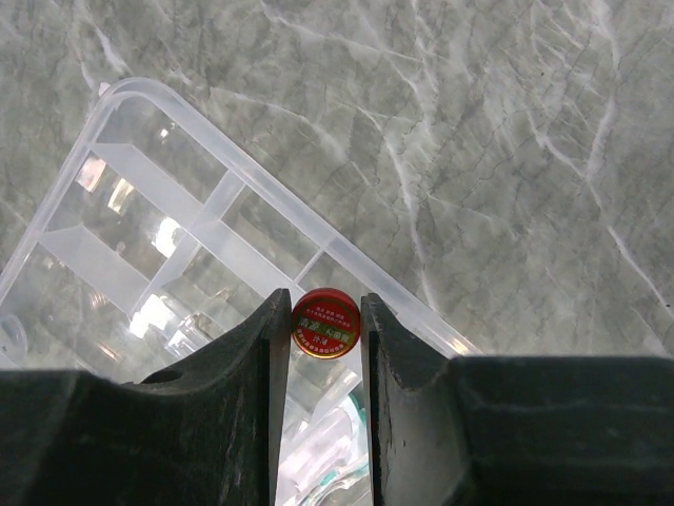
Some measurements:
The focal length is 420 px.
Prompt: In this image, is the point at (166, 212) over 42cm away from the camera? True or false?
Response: false

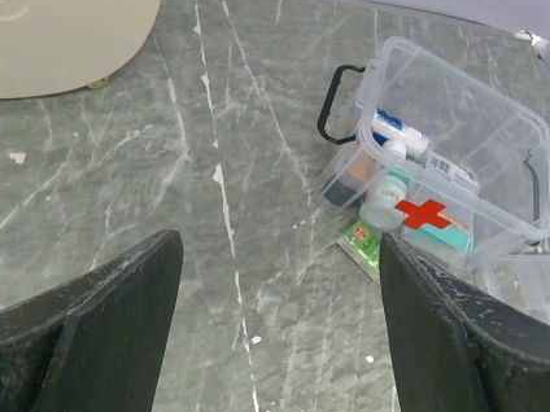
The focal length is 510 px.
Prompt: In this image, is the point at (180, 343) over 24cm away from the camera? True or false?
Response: true

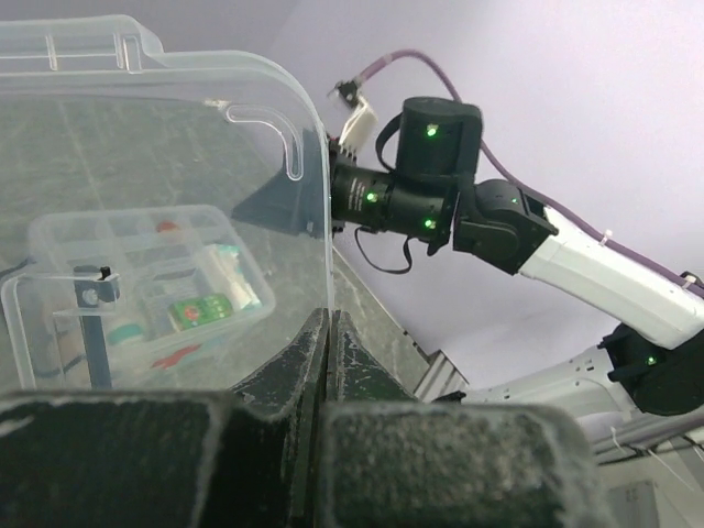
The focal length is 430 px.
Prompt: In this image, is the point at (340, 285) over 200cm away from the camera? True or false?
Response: false

